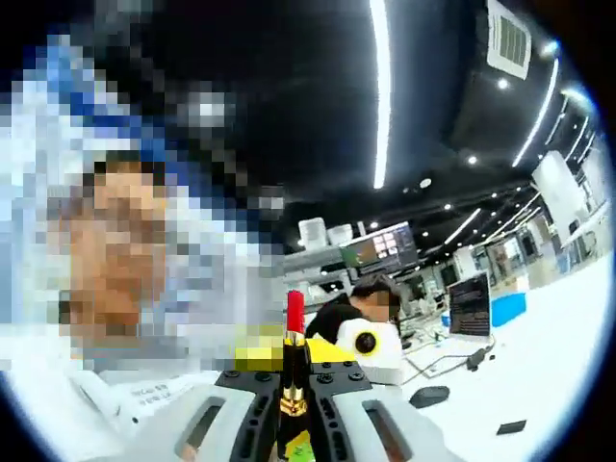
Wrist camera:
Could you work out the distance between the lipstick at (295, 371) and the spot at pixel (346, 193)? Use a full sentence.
The lipstick at (295, 371) and the spot at pixel (346, 193) sit about 3.07 metres from each other.
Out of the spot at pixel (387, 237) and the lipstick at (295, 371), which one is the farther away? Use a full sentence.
Of the spot at pixel (387, 237) and the lipstick at (295, 371), the camera is farther from the spot at pixel (387, 237).
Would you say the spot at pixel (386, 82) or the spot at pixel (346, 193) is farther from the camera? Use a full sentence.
When the spot at pixel (386, 82) and the spot at pixel (346, 193) are compared by camera distance, the farther is the spot at pixel (346, 193).
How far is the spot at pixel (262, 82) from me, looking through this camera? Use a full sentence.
Looking through the camera, the spot at pixel (262, 82) is about 1.43 metres away.
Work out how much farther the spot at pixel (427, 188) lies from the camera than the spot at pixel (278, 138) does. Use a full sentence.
Depth-wise, the spot at pixel (427, 188) exceeds the spot at pixel (278, 138) by 0.87 metres.
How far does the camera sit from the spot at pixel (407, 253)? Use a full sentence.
In this image, the depth of the spot at pixel (407, 253) is roughly 1.43 metres.
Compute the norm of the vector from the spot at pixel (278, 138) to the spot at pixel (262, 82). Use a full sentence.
The direct distance between the spot at pixel (278, 138) and the spot at pixel (262, 82) works out to 0.70 metres.
